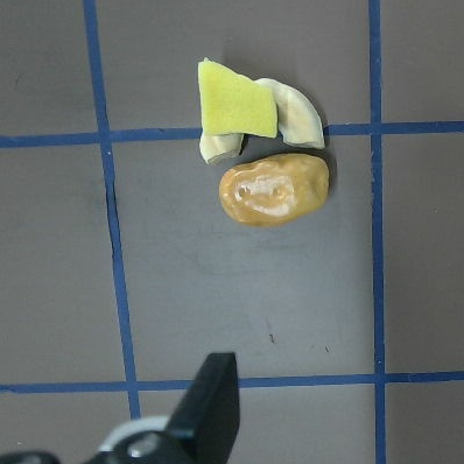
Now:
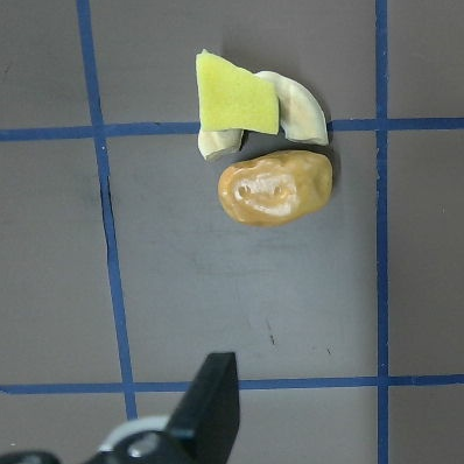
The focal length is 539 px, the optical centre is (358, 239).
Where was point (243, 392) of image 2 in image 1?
[243, 390]
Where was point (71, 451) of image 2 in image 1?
[72, 451]
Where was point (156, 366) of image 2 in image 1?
[159, 365]
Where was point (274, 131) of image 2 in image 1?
[272, 134]
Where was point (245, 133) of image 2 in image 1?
[245, 137]
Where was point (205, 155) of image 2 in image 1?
[207, 159]
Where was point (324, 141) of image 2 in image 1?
[321, 145]
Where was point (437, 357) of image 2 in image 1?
[433, 354]
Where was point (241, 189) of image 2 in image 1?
[241, 190]
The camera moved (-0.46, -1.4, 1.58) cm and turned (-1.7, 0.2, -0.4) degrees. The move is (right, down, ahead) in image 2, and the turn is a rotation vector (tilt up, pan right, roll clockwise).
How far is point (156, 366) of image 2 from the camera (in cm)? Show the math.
Match in image 1: (159, 365)
Lens distortion: small
Without the rotation = (159, 365) rotated by (1.7, -0.2, 0.4) degrees = (157, 347)
Shift in y = 347 - 366 = -19 px
Pixels from centre = 347 - 239 = 108 px
Depth = (focal length * move down - pixels from centre * move ahead) / shift = (539 * (-1.4) - 108 * 1.58) / (-19) = (-754.6 - 170.64) / (-19) = -925.24 / (-19) = 48.7 cm
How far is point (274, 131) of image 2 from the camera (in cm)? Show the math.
Match in image 1: (272, 134)
Lens distortion: small
Without the rotation = (272, 134) rotated by (1.7, -0.2, 0.4) degrees = (270, 117)
Shift in y = 117 - 131 = -14 px
Pixels from centre = 117 - 239 = -122 px
Depth = (focal length * move down - pixels from centre * move ahead) / shift = (539 * (-1.4) - (-122) * 1.58) / (-14) = (-754.6 - (-192.76)) / (-14) = -561.84 / (-14) = 40.1 cm
